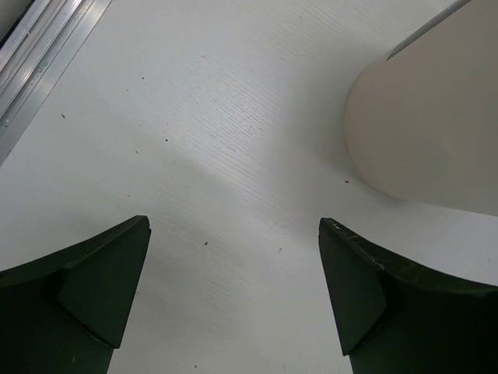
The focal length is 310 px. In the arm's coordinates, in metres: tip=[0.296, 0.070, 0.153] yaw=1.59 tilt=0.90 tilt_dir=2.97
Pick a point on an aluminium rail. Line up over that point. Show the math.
Aluminium rail: pixel (31, 47)
Going straight down, the gripper lands at: (204, 206)
Gap right in the image ≈ -0.161 m
Gap up in the image ≈ 0.152 m
Image right, in the arm's axes = (cos(yaw), sin(yaw)) = (cos(1.59), sin(1.59)) = (-0.019, 1.000)
Image up, in the arm's axes = (-sin(yaw), cos(yaw)) = (-1.000, -0.019)
Move = gap right × image right + gap up × image up = -0.161 × (-0.019, 1.000) + 0.152 × (-1.000, -0.019) = (-0.149, -0.164) m
Target = tip + move = (0.296, 0.070) + (-0.149, -0.164) = (0.147, -0.094) m
Distance to move = √((-0.149)² + (-0.164)²) = 0.222 m
Lined up before moving (within 0.02 m)? 0.222 ≥ 0.02, so no
